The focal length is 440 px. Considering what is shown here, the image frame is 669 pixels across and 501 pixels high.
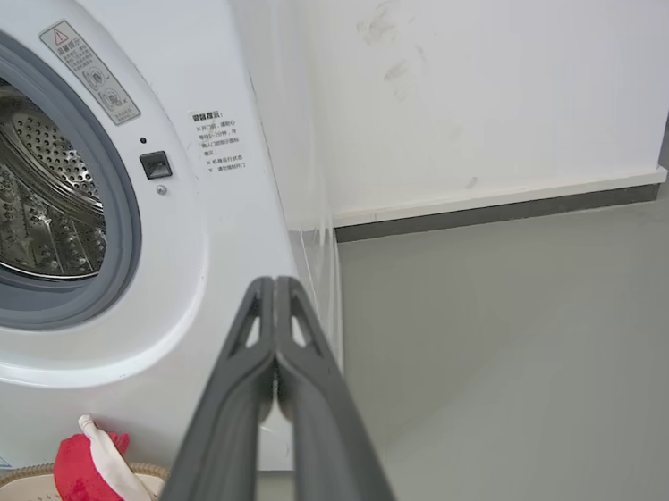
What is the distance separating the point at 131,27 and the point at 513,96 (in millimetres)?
783

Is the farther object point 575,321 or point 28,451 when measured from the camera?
point 575,321

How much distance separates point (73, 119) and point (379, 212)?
769 millimetres

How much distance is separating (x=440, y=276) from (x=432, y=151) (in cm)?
25.8

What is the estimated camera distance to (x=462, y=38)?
0.839 m

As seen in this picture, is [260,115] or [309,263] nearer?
[260,115]

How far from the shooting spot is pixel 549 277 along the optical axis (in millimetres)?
881

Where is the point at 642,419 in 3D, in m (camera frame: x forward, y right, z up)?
(0.629, 0.403, -0.223)

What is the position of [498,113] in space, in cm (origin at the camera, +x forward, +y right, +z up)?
(91.2, 30.9, 26.2)

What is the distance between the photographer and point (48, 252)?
0.702 m

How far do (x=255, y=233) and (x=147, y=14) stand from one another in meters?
0.176

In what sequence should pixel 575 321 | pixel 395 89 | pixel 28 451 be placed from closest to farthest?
pixel 28 451, pixel 575 321, pixel 395 89

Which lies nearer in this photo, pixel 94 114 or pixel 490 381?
pixel 94 114

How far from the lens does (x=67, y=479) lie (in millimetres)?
475

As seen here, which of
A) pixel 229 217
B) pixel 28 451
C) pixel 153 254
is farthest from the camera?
pixel 28 451

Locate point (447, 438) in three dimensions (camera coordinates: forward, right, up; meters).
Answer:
(0.640, 0.156, -0.263)

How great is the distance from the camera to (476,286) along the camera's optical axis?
0.896 m

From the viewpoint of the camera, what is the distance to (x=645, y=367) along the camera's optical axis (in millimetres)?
696

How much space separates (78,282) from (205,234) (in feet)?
0.873

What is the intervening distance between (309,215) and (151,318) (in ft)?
0.719

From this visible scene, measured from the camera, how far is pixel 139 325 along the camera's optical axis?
0.462 meters

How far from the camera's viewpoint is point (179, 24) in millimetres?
281

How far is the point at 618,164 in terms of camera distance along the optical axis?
0.969 meters
